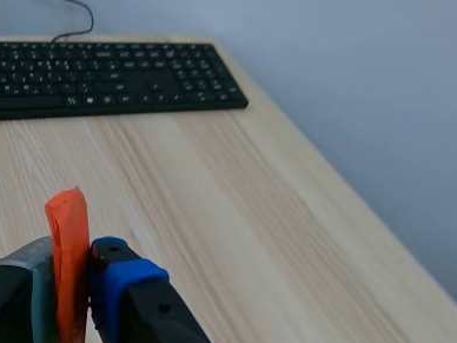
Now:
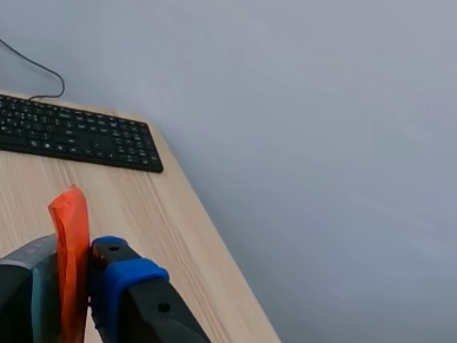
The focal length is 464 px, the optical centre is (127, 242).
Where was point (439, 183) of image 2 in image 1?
out of view
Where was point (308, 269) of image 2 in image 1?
[447, 199]
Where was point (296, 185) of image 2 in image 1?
[429, 90]
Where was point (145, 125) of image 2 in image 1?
[210, 46]
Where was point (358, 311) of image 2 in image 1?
out of view
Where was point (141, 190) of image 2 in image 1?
[227, 137]
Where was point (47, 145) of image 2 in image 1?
[90, 100]
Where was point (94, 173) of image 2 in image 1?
[160, 126]
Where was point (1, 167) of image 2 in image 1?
[34, 144]
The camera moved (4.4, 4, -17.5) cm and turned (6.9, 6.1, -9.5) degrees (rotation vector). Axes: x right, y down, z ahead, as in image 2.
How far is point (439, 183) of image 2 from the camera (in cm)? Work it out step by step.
Same point in image 1: out of view, so can't triangulate
Estimated depth ≈ 71.5 cm
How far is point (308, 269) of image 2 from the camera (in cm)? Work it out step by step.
Same point in image 1: (447, 199)
Lens distortion: too large to triangulate
Estimated depth ≈ 88.4 cm
